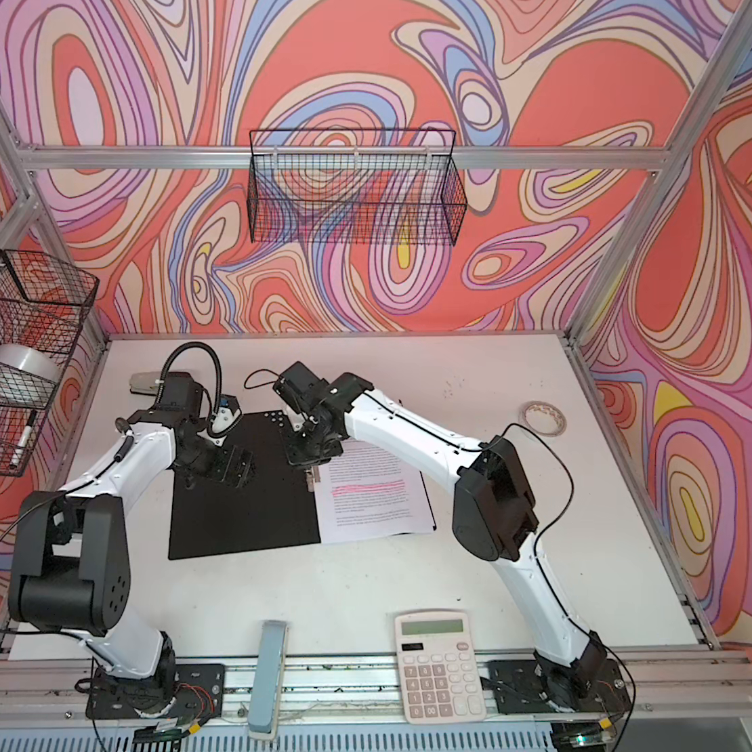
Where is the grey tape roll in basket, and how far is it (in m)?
(45, 368), 0.750 m
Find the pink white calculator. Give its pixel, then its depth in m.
(442, 681), 0.737 m
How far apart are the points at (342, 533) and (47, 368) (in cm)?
56.2
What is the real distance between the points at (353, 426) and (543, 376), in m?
0.693
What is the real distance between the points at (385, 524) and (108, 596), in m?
0.562
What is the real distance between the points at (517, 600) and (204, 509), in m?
0.558
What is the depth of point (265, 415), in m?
1.076
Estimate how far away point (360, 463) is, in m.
1.002
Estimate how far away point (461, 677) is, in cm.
74.1
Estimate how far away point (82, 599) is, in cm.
45.3
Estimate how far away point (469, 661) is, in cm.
75.6
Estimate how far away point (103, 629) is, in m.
0.466
